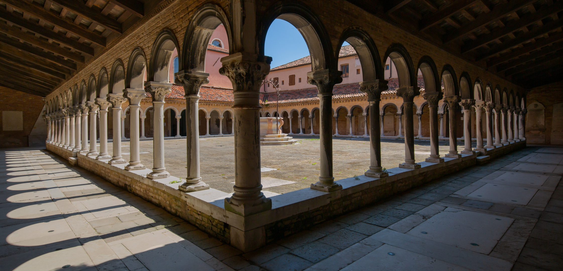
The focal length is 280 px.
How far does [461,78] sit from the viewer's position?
29.3ft

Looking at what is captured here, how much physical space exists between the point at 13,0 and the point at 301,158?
8.26m

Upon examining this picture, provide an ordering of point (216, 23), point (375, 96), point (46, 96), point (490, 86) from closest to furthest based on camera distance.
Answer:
point (216, 23)
point (375, 96)
point (490, 86)
point (46, 96)

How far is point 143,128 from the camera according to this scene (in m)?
21.8

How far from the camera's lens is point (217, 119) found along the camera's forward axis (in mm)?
29578

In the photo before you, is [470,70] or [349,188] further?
[470,70]

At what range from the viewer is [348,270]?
2637mm

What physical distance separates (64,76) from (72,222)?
10.4 metres

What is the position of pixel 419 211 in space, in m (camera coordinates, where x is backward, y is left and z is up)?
(-4.43, -2.18, -1.20)

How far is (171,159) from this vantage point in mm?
10281

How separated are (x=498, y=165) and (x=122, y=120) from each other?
22.4 meters

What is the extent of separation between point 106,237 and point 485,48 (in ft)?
36.7

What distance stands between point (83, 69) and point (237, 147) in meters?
8.94

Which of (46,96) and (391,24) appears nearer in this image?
(391,24)

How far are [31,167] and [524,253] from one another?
13.3m

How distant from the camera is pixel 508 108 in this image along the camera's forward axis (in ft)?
42.0

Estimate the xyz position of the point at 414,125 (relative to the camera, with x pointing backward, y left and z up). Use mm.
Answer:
(-24328, -11516, 903)

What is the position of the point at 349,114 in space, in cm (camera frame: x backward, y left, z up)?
(-2438, -591, 184)

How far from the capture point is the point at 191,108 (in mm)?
4383

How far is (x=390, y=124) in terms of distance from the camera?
2475cm

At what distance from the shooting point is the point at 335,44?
4426mm

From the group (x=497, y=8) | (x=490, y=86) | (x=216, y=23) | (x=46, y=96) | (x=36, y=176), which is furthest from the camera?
(x=46, y=96)

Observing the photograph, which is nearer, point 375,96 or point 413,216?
point 413,216
